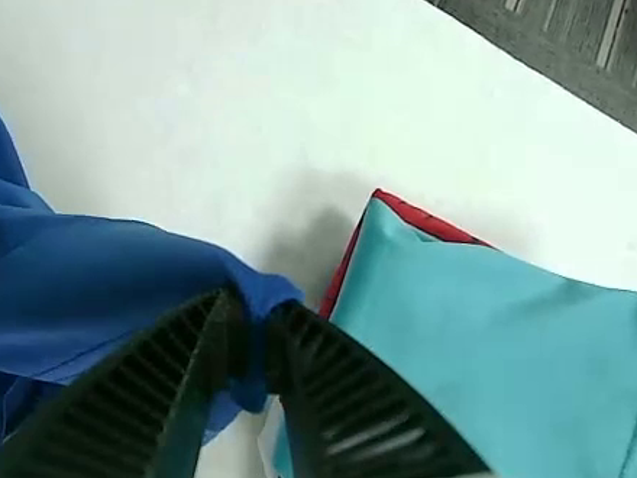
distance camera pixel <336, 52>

The camera is 36.8 cm from pixel <336, 52>.

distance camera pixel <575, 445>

The camera is 28.3 cm from pixel <575, 445>.

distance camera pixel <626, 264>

The camera is 40.0 cm from pixel <626, 264>.

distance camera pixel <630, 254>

The camera is 40.2 cm from pixel <630, 254>.

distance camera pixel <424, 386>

The camera is 27.4 cm from pixel <424, 386>.

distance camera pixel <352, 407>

The camera is 9.8 cm from pixel <352, 407>.

